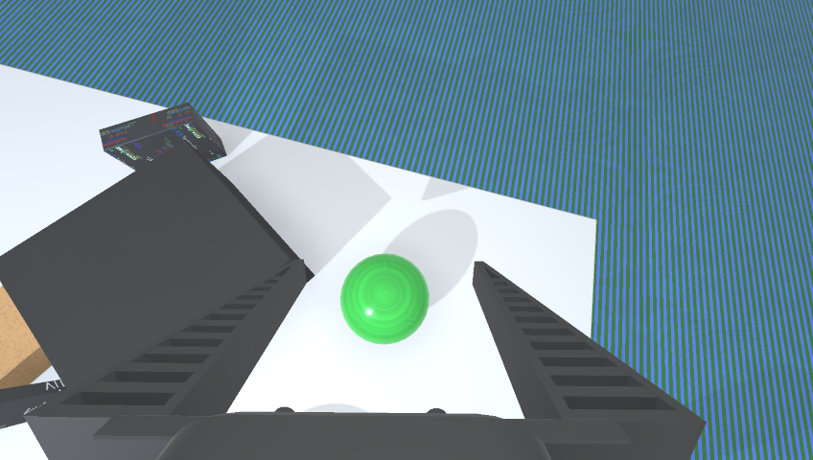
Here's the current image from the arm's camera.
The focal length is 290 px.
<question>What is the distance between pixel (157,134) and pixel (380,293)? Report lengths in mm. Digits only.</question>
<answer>222</answer>
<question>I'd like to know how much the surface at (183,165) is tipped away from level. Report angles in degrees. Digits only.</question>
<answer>0</answer>
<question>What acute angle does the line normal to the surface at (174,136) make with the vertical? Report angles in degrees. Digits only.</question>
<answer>90</answer>
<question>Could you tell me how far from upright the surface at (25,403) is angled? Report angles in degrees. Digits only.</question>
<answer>0</answer>
